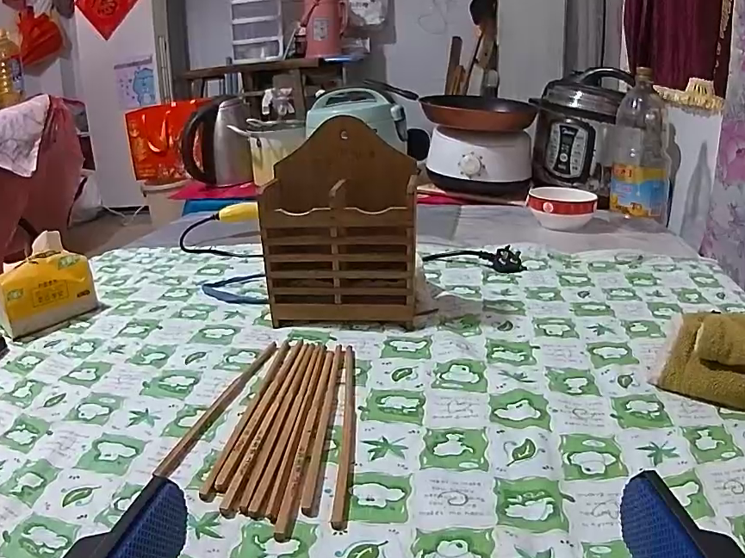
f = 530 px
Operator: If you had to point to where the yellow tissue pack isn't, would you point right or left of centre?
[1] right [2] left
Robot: [1] right
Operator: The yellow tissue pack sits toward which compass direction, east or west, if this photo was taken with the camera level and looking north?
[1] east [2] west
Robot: [2] west
